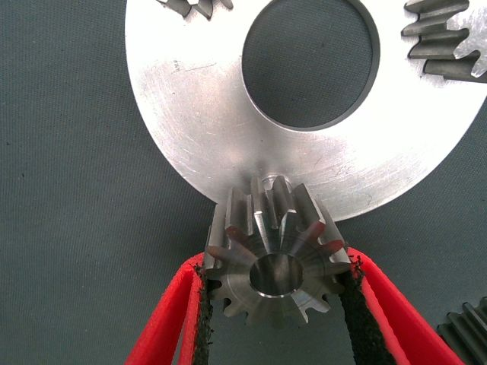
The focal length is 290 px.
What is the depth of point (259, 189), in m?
0.096
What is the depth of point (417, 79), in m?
0.107
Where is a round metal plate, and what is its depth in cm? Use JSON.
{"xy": [358, 163], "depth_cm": 12.1}
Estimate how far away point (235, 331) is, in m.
0.168
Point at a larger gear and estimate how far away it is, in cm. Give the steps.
Pixel: (276, 255)
Edges: (205, 258), (343, 245)
Span in the image = √((343 − 205)² + (258 − 245)²) = 139 px
Real span ≈ 3.8 cm
Distance from the camera = focal length × real span / span in the image = 290 × 3.8 / 139 = 7.9 cm
